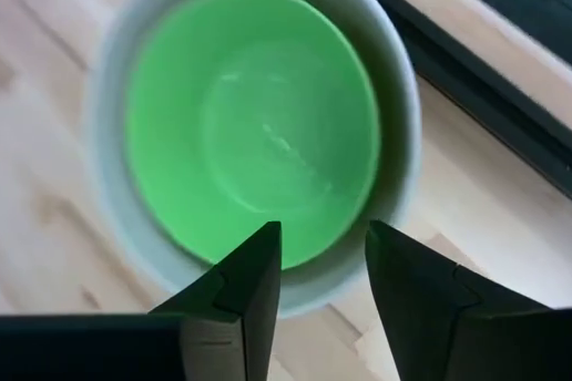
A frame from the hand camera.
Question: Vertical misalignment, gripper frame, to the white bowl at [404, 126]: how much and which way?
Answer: 0.031 m up

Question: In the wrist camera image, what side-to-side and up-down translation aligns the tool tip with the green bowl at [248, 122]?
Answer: 0.037 m left / 0.017 m up

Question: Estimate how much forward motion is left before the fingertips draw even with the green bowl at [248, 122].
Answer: Around 0.099 m

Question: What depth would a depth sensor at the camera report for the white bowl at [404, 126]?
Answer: Around 0.120 m

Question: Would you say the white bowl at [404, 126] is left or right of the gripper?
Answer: Right

